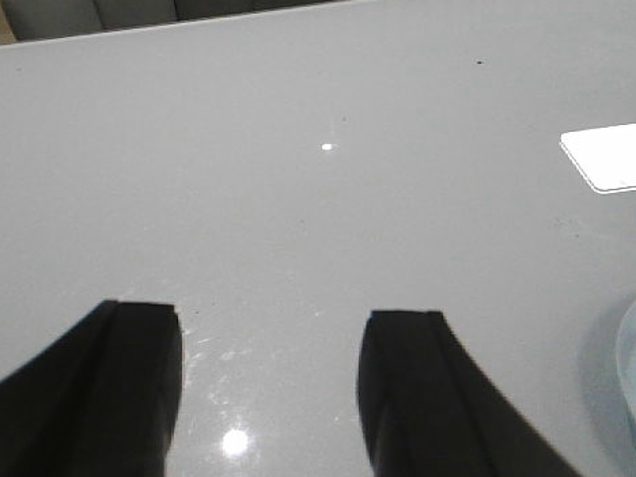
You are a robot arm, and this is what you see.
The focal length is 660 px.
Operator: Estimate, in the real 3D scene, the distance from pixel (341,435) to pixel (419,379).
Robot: My estimate is 31.3 cm.
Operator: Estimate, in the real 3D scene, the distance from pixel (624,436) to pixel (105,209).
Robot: My estimate is 40.6 cm.
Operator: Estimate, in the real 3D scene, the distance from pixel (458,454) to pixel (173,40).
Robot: My estimate is 76.0 cm.
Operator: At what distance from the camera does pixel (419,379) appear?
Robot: The depth is 9.6 cm.
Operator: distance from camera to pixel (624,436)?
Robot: Around 38.8 cm.
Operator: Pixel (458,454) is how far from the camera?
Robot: Around 8.2 cm.
